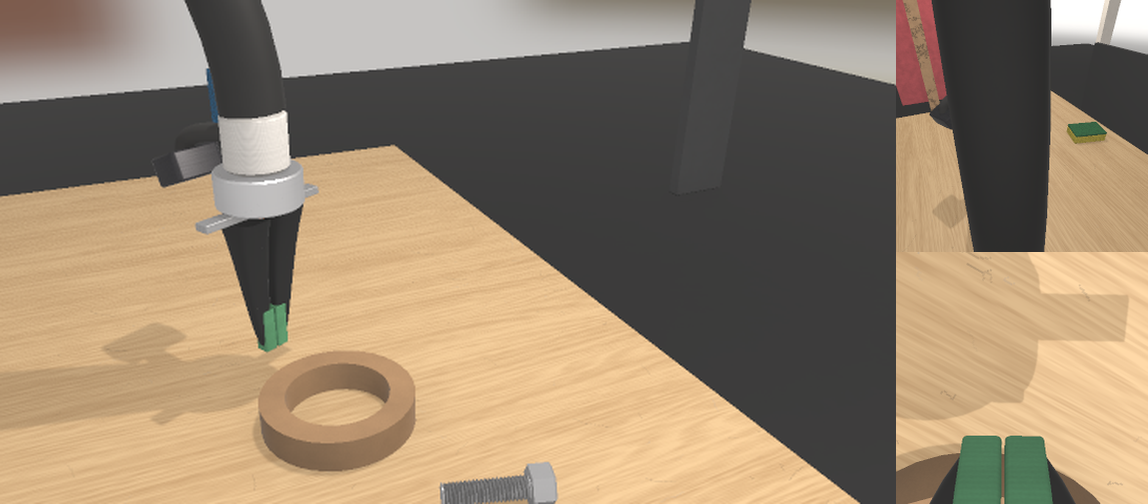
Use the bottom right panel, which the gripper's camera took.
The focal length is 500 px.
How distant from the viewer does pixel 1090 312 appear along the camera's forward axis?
0.155 m

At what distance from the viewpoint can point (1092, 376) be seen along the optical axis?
16.3 centimetres

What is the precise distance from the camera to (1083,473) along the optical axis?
178 millimetres

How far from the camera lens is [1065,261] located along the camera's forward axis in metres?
0.148

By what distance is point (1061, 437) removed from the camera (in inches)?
6.79

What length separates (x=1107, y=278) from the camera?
0.493 feet

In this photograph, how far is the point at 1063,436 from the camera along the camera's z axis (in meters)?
0.172

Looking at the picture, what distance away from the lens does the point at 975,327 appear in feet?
0.512
